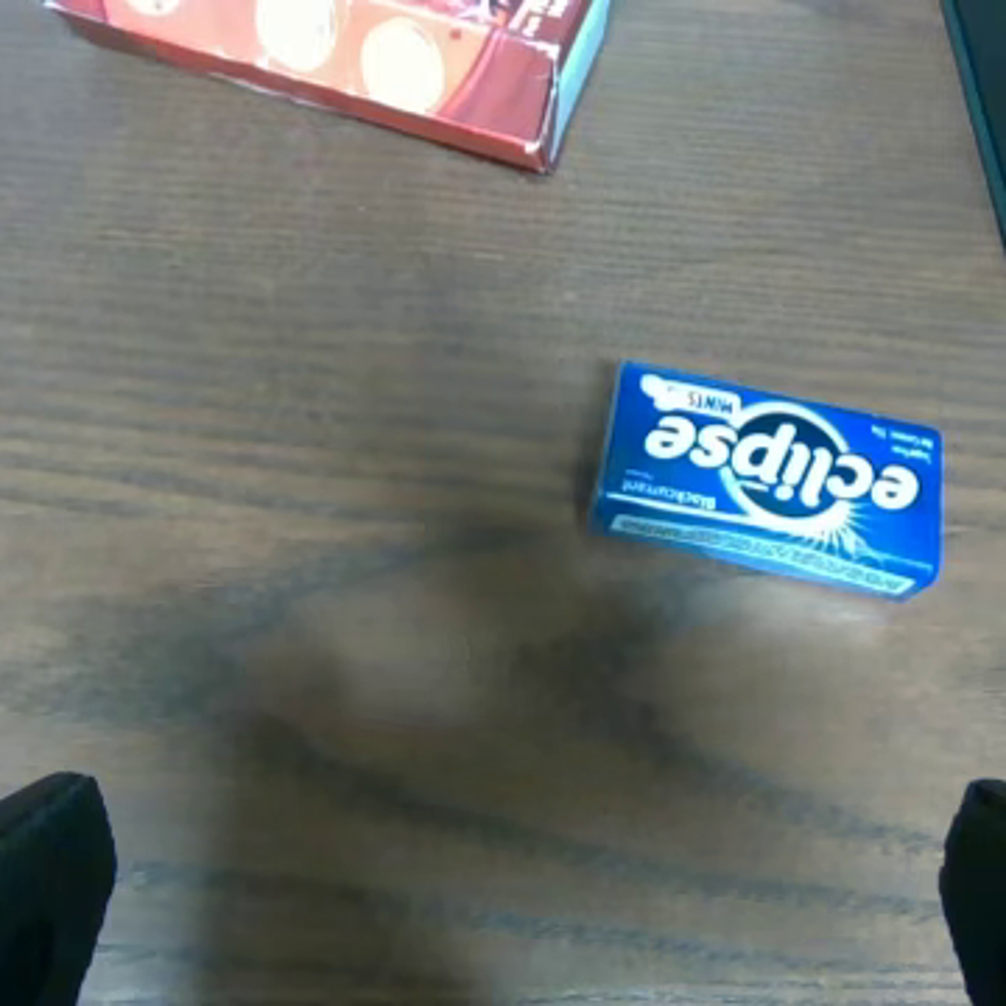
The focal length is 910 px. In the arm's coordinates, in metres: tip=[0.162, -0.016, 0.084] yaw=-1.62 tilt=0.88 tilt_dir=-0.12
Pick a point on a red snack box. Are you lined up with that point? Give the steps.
Red snack box: at (462, 71)
Spot straight below the gripper: (476, 867)
Offset right in the image ≈ -0.010 m
Offset up in the image ≈ 0.185 m
Image right, in the arm's axes = (cos(yaw), sin(yaw)) = (cos(-1.62), sin(-1.62)) = (-0.049, -0.999)
Image up, in the arm's axes = (-sin(yaw), cos(yaw)) = (0.999, -0.049)
Move = offset right * image right + offset up * image up = -0.010 * (-0.049, -0.999) + 0.185 * (0.999, -0.049) = (0.185, 0.001) m
Target = tip + move = (0.162, -0.016) + (0.185, 0.001) = (0.347, -0.015) m
Distance to move = sqrt(0.185^2 + 0.001^2) = 0.185 m
Lined up (within 0.02 m)? 0.185 >= 0.02, so no
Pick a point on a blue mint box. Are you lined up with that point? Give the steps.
Blue mint box: at (778, 484)
Spot straight below the gripper: (476, 867)
Offset right in the image ≈ 0.063 m
Offset up in the image ≈ 0.078 m
Image right, in the arm's axes = (cos(yaw), sin(yaw)) = (cos(-1.62), sin(-1.62)) = (-0.049, -0.999)
Image up, in the arm's axes = (-sin(yaw), cos(yaw)) = (0.999, -0.049)
Move = offset right * image right + offset up * image up = 0.063 * (-0.049, -0.999) + 0.078 * (0.999, -0.049) = (0.075, -0.067) m
Target = tip + move = (0.162, -0.016) + (0.075, -0.067) = (0.237, -0.083) m
Distance to move = sqrt(0.075^2 + (-0.067)^2) = 0.101 m
Lined up (within 0.02 m)? 0.101 >= 0.02, so no
